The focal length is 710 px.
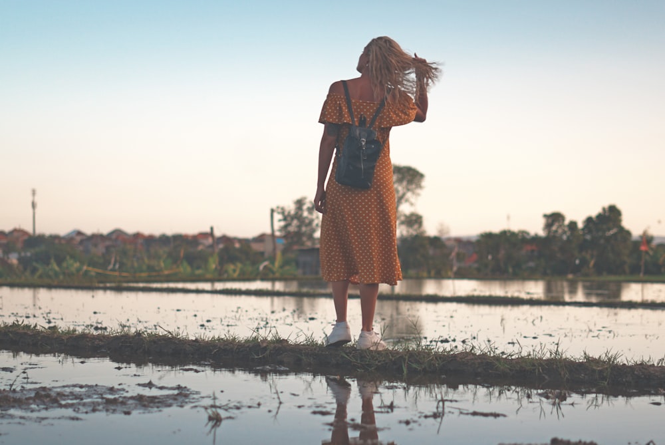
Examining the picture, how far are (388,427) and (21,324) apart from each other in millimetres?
4116

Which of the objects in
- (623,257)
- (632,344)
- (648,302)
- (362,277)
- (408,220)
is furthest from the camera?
(408,220)

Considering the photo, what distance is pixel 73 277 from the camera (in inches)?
870

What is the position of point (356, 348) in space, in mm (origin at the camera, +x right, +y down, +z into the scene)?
(154, 799, 4492)

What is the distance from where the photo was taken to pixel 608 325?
849 cm

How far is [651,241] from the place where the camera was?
33406 mm

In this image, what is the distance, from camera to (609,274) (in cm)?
3206

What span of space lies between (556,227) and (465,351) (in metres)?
31.2

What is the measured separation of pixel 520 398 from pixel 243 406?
1349 mm

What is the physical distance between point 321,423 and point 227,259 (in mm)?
31919

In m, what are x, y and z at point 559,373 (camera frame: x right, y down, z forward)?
(1.26, 0.84, 3.92)

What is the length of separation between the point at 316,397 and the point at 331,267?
1338mm

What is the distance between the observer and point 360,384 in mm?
3719

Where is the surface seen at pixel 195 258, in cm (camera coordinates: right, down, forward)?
(-714, 187, 3672)

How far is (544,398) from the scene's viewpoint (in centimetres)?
345

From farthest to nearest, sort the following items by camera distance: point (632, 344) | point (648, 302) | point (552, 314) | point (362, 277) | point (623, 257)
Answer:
point (623, 257)
point (648, 302)
point (552, 314)
point (632, 344)
point (362, 277)

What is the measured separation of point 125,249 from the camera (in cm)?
3167

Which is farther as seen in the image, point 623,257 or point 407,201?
point 407,201

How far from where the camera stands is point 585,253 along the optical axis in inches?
1280

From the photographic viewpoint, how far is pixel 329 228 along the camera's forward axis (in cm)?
458

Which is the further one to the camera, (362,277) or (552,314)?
(552,314)

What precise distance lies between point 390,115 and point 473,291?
45.0 feet

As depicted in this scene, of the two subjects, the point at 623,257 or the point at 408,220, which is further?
the point at 408,220
